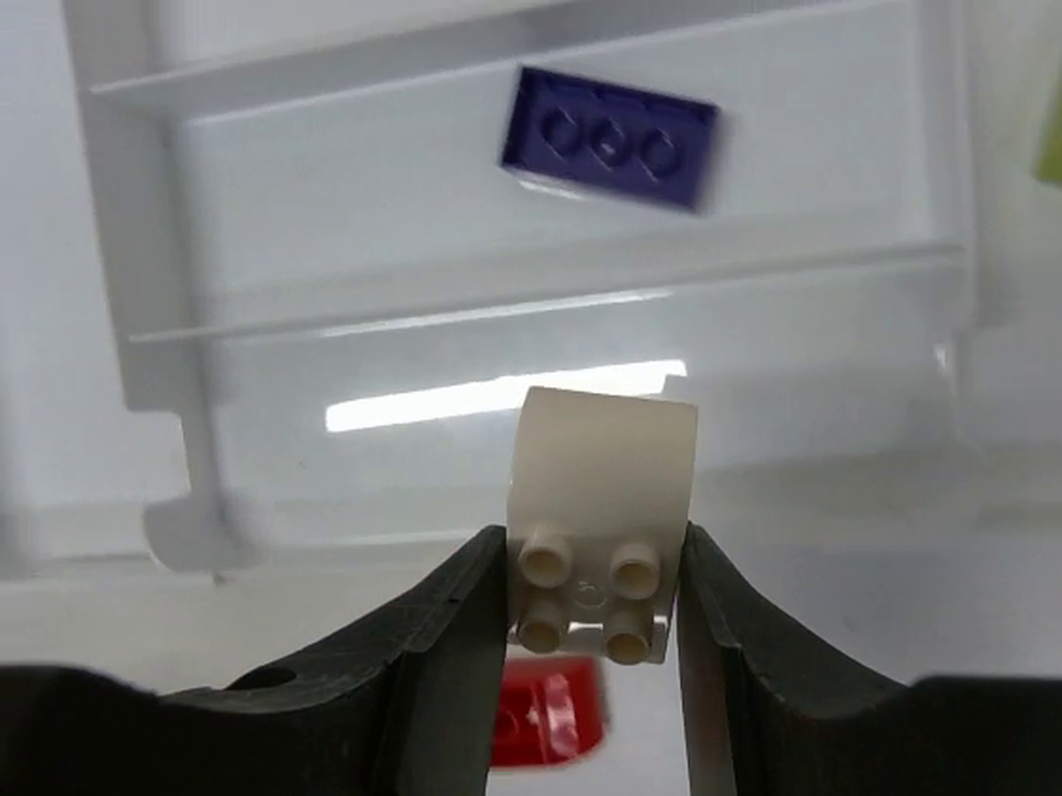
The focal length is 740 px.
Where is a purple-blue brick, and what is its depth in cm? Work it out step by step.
Location: (590, 133)
Edge pixels: (511, 118), (707, 158)
Size in pixels = sqrt((707 - 511)^2 + (158 - 118)^2) = 200 px
Physical size: about 6.4 cm
Depth = focal length * physical size / size in pixels = 740 * 6.4 / 200 = 23.7 cm
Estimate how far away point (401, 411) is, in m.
0.261
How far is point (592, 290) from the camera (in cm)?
24.5
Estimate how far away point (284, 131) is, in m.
0.258
